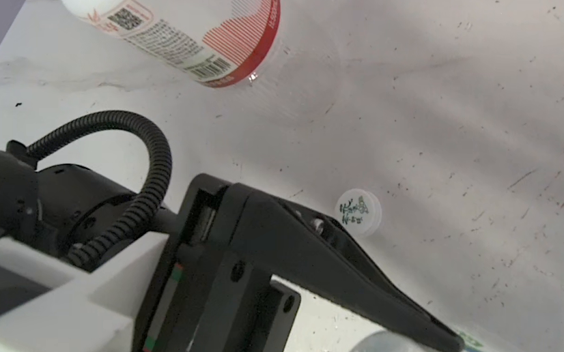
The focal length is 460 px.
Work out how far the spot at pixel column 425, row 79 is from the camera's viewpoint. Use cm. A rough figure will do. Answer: 30
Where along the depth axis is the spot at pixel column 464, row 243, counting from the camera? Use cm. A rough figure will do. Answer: 27
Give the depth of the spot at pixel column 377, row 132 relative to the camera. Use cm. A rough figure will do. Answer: 32
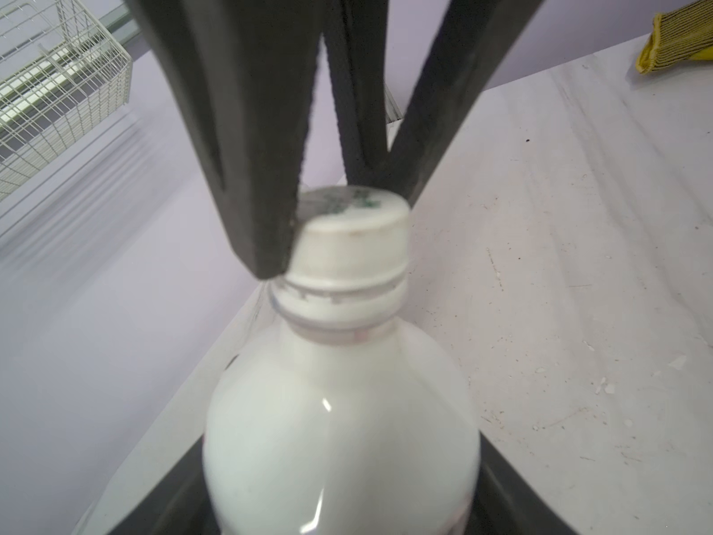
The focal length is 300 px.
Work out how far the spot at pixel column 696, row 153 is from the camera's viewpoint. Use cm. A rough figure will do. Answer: 25
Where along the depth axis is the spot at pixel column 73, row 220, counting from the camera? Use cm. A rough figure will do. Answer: 40
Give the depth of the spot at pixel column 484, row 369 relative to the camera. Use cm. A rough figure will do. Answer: 23
